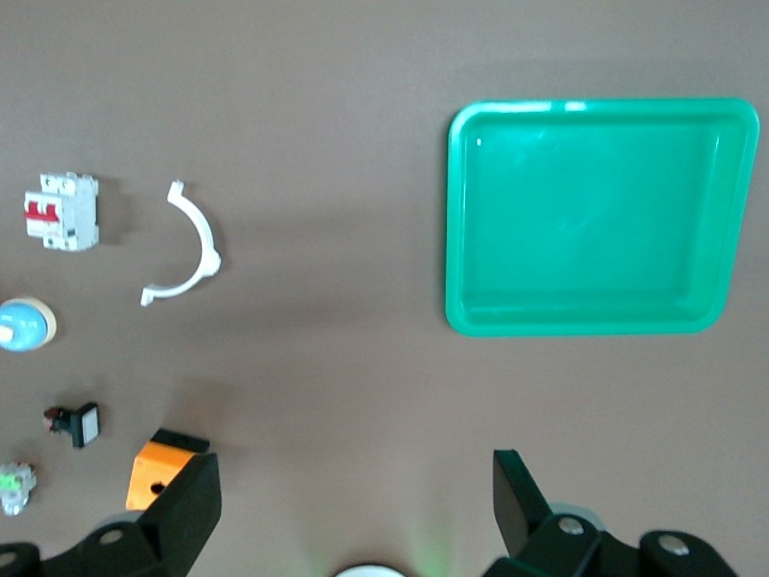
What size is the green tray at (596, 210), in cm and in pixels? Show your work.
Physical size ≈ 33.4 cm
Opposite edges: (447, 219), (741, 215)
Size in the image = √((741 − 447)² + (219 − 215)²) = 294 px
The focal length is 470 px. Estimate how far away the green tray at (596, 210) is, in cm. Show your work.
Depth = focal length × physical size ÷ size in the image = 470 × 33.4 ÷ 294 = 53.4 cm
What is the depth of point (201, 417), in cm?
61.5
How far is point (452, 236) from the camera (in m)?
0.526
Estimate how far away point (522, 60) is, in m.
0.496
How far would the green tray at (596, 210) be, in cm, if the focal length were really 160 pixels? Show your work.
Depth = focal length × physical size ÷ size in the image = 160 × 33.4 ÷ 294 = 18.2 cm
